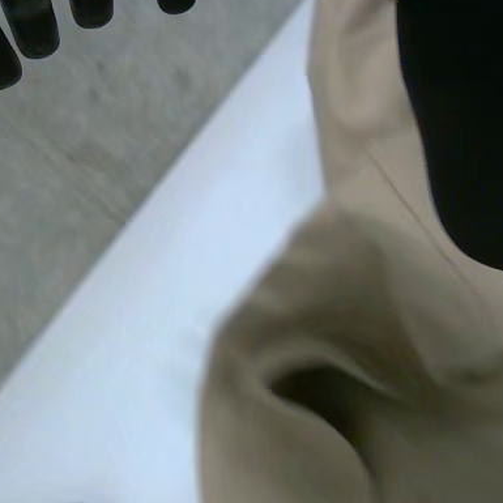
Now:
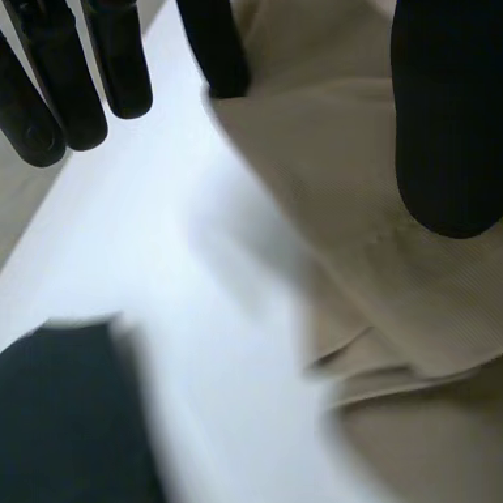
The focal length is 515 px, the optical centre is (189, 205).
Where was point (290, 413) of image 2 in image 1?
out of view
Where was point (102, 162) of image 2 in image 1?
[62, 361]
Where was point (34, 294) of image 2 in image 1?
out of view
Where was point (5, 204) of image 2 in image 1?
out of view
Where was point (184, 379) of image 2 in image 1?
out of view
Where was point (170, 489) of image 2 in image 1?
out of view
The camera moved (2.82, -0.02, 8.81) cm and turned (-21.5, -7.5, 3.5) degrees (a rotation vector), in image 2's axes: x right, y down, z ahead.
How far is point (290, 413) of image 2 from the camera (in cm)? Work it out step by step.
In image 1: out of view, so can't triangulate
Depth ≈ 18.5 cm
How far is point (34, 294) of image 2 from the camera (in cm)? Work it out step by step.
In image 1: out of view, so can't triangulate
Depth ≈ 50.1 cm
